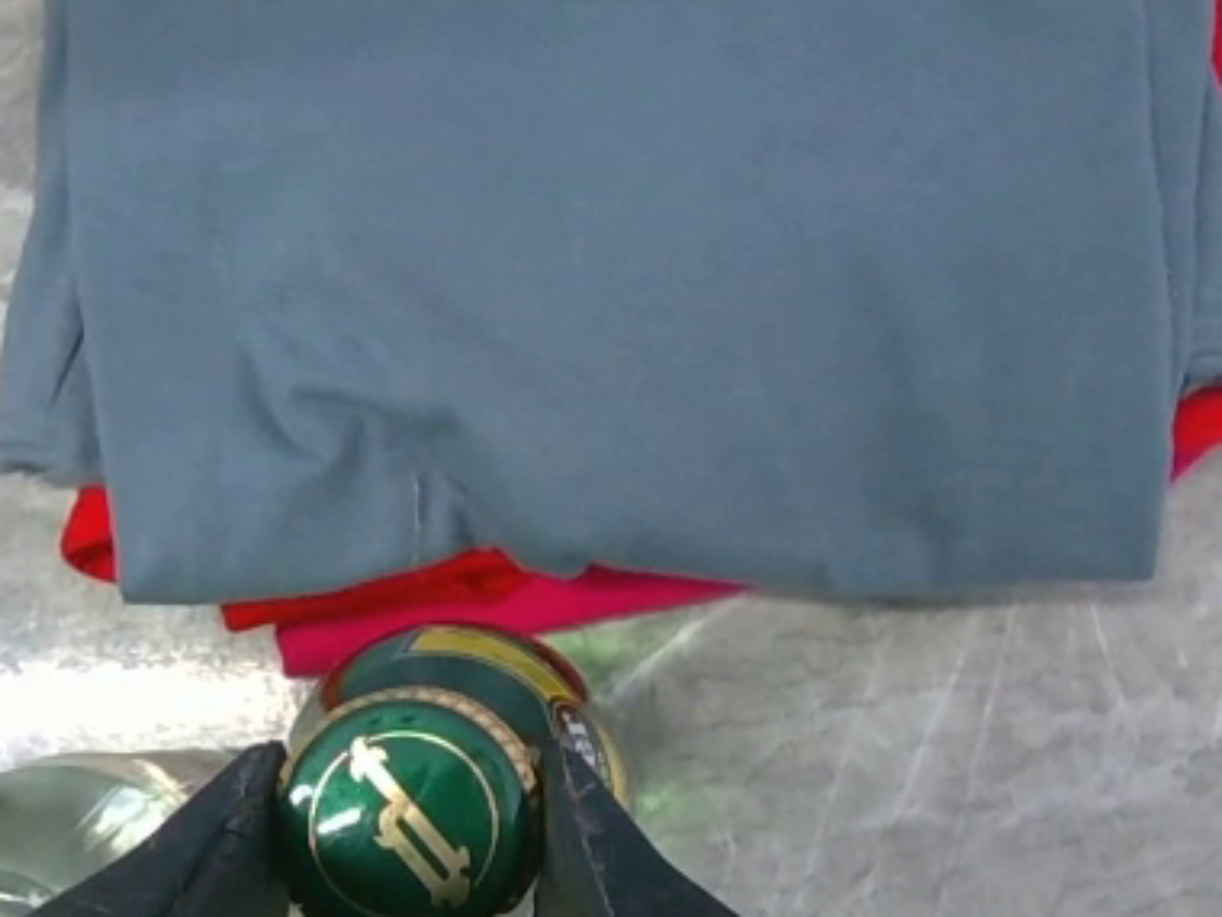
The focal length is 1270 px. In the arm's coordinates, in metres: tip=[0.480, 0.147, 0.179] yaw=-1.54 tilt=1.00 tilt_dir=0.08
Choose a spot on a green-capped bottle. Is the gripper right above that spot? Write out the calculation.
Green-capped bottle: at (413, 831)
Spot straight below the gripper: (410, 780)
Error right in the image ~ 0.002 m
Error up in the image ~ -0.005 m
Image right, in the arm's axes = (cos(yaw), sin(yaw)) = (cos(-1.54), sin(-1.54)) = (0.031, -1.000)
Image up, in the arm's axes = (-sin(yaw), cos(yaw)) = (1.000, 0.031)
Move = error right * image right + error up * image up = 0.002 * (0.031, -1.000) + (-0.005) * (1.000, 0.031) = (-0.005, -0.002) m
New position = tip + move = (0.480, 0.147) + (-0.005, -0.002) = (0.475, 0.145) m
Distance to move = sqrt((-0.005)**2 + (-0.002)**2) = 0.005 m
Lined up (within 0.02 m)? 0.005 < 0.02, so yes
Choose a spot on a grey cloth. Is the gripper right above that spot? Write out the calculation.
Grey cloth: at (734, 220)
Spot straight below the gripper: (410, 780)
Error right in the image ~ 0.055 m
Error up in the image ~ 0.116 m
Image right, in the arm's axes = (cos(yaw), sin(yaw)) = (cos(-1.54), sin(-1.54)) = (0.031, -1.000)
Image up, in the arm's axes = (-sin(yaw), cos(yaw)) = (1.000, 0.031)
Move = error right * image right + error up * image up = 0.055 * (0.031, -1.000) + 0.116 * (1.000, 0.031) = (0.118, -0.051) m
New position = tip + move = (0.480, 0.147) + (0.118, -0.051) = (0.598, 0.096) m
Distance to move = sqrt(0.118**2 + (-0.051)**2) = 0.129 m
Lined up (within 0.02 m)? 0.129 >= 0.02, so no
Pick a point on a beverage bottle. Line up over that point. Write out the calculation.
Beverage bottle: at (27, 831)
Spot straight below the gripper: (410, 780)
Error right in the image ~ -0.062 m
Error up in the image ~ -0.008 m
Image right, in the arm's axes = (cos(yaw), sin(yaw)) = (cos(-1.54), sin(-1.54)) = (0.031, -1.000)
Image up, in the arm's axes = (-sin(yaw), cos(yaw)) = (1.000, 0.031)
Move = error right * image right + error up * image up = -0.062 * (0.031, -1.000) + (-0.008) * (1.000, 0.031) = (-0.010, 0.062) m
New position = tip + move = (0.480, 0.147) + (-0.010, 0.062) = (0.470, 0.209) m
Distance to move = sqrt((-0.010)**2 + 0.062**2) = 0.063 m
Lined up already (within 0.02 m)? 0.063 >= 0.02, so no
